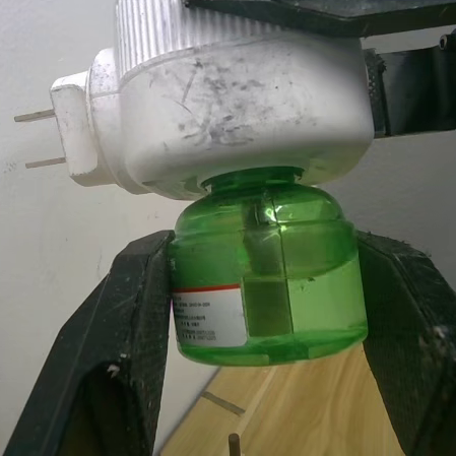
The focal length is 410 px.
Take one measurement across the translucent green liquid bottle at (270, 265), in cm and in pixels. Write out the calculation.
Actual size ≈ 3.8 cm
Opposite edges: (171, 279), (357, 254)
Apparent size = sqrt((357 - 171)^2 + (279 - 254)^2) = 188 px
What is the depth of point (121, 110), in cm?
7.8
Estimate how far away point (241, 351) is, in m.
0.075
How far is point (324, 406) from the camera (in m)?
0.349
